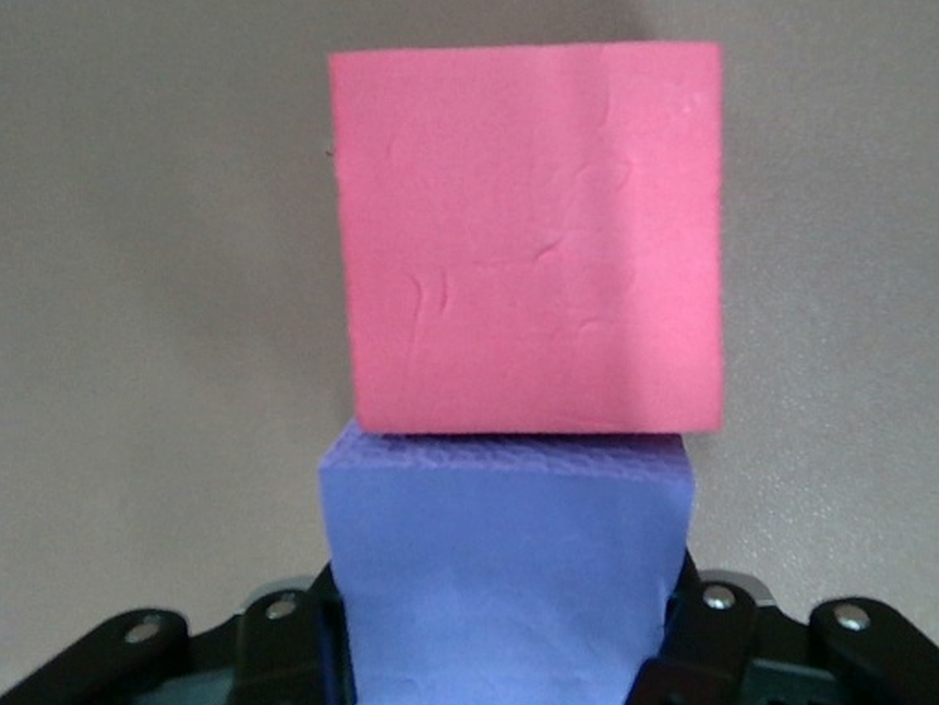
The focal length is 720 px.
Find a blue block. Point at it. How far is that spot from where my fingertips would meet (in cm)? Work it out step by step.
Where the fingertips would meet: pixel (518, 532), depth: about 16.4 cm
Blue block: pixel (506, 565), depth: about 11.4 cm
Ahead = object depth - fingertip depth = 11.4 - 16.4 = -5.0 cm
Right of the fingertips: about 0.1 cm
Down from the fingertips: about -1.3 cm
Straight-line distance = sqrt(ahead^2 + right^2 + down^2) = sqrt((-5.0)^2 + 0.1^2 + (-1.3)^2) = 5.2 cm
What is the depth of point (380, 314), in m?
0.111
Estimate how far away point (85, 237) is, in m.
0.177
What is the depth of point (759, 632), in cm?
10.7
